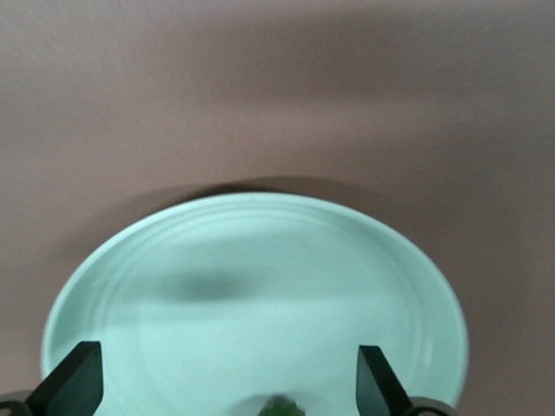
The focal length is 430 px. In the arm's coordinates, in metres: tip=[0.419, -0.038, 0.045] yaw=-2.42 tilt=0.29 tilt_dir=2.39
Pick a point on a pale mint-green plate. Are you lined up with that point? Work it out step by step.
Pale mint-green plate: pixel (230, 301)
Spot straight below the gripper: (232, 295)
Offset right in the image: about -0.002 m
Offset up in the image: about -0.004 m
Image right, in the arm's axes = (cos(yaw), sin(yaw)) = (cos(-2.42), sin(-2.42)) = (-0.751, -0.661)
Image up, in the arm's axes = (-sin(yaw), cos(yaw)) = (0.661, -0.751)
Move = offset right * image right + offset up * image up = -0.002 * (-0.751, -0.661) + (-0.004) * (0.661, -0.751) = (-0.001, 0.004) m
Target = tip + move = (0.419, -0.038) + (-0.001, 0.004) = (0.418, -0.034) m
Length of the move = sqrt((-0.001)^2 + 0.004^2) = 0.004 m
Lined up (within 0.02 m)? 0.004 < 0.02, so yes
